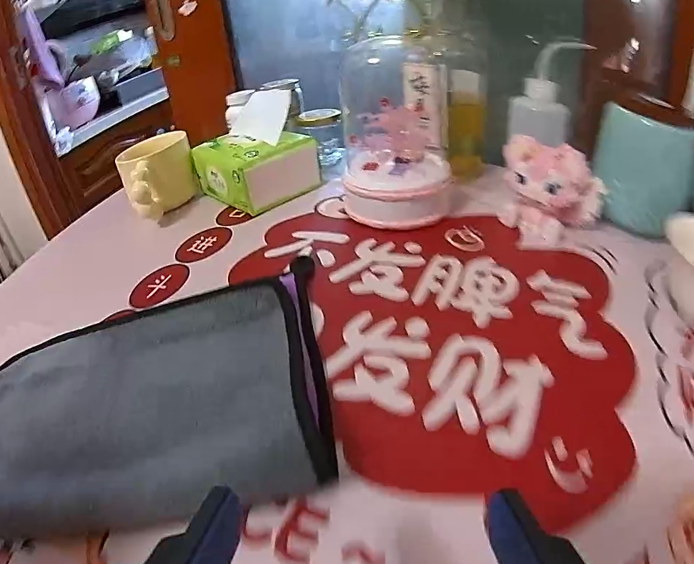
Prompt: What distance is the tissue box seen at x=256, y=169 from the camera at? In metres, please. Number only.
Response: 0.43

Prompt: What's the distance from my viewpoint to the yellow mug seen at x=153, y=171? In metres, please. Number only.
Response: 0.46

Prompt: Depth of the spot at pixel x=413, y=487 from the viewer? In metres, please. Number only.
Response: 0.20

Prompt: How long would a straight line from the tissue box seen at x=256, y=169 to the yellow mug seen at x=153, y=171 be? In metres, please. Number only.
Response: 0.13

